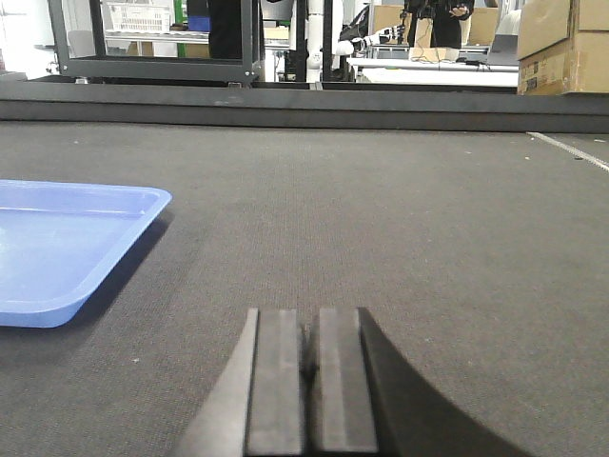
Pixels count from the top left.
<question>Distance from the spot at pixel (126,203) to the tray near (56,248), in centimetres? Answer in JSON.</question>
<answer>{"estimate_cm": 10.6}</answer>
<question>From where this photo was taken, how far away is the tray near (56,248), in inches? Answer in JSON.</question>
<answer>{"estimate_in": 18.5}</answer>
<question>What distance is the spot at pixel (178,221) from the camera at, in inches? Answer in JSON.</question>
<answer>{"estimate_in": 21.5}</answer>
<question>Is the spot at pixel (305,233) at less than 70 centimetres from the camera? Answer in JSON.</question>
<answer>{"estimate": true}</answer>
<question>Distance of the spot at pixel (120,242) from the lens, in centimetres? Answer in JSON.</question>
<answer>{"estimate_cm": 42.5}</answer>
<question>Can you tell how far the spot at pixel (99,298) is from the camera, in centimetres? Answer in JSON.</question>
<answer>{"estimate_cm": 39.0}</answer>
